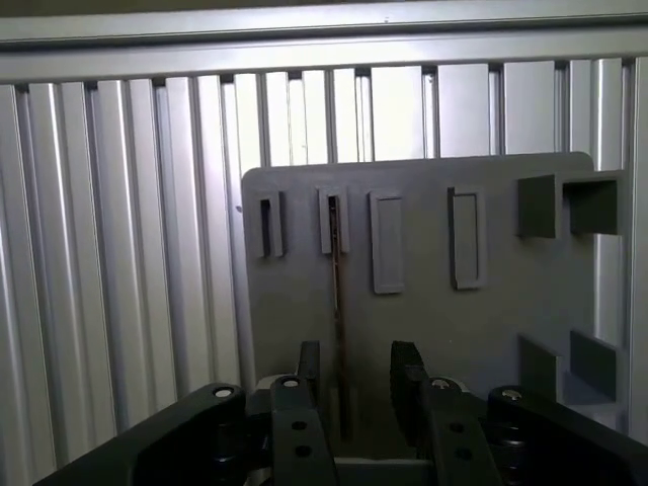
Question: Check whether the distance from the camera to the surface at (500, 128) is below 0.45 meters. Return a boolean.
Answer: True

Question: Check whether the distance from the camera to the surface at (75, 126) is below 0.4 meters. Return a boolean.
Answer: True

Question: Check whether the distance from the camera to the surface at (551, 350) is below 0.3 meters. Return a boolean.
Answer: True

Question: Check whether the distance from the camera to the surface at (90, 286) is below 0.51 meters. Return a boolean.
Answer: True

